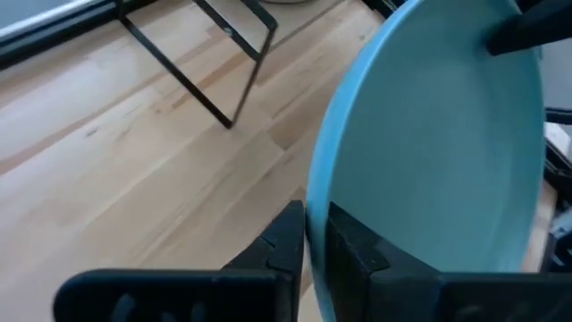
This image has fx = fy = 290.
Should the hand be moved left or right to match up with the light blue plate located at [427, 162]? Right, I think.
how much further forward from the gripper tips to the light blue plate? 4.7 centimeters ahead.
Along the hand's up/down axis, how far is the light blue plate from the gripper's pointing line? 0.4 centimeters up relative to the gripper axis.
